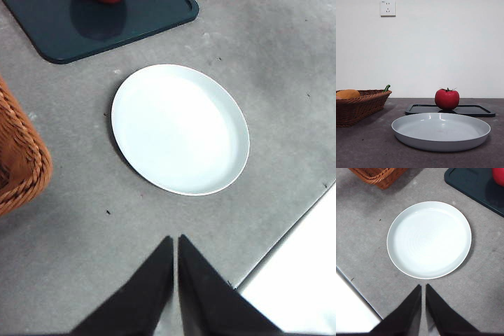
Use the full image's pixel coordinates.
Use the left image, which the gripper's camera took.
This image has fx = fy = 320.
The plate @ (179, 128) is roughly 189 millimetres across.
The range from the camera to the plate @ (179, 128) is 419 millimetres.
